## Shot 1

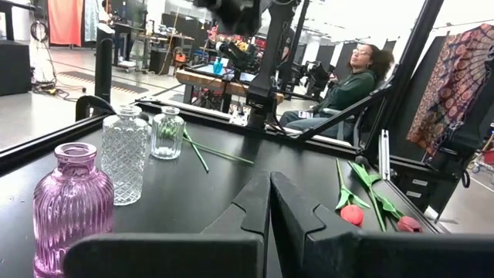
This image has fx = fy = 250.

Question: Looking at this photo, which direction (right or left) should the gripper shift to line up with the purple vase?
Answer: Left

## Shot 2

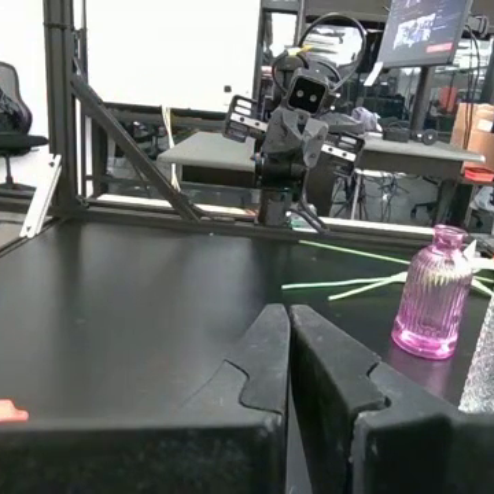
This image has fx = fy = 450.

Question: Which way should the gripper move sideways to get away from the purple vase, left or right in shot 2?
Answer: Left

